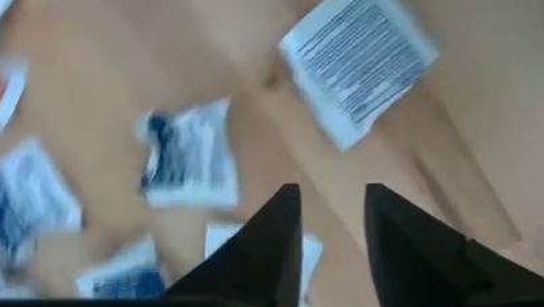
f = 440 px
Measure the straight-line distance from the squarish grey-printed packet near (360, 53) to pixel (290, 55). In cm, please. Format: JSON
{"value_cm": 2.6}
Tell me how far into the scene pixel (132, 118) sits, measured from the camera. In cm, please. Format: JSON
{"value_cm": 18.7}
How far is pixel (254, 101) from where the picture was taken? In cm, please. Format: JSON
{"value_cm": 17.6}
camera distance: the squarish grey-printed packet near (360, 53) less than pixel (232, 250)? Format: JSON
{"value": false}
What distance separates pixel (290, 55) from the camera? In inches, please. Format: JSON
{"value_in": 6.6}
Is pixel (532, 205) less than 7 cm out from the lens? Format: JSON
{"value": false}
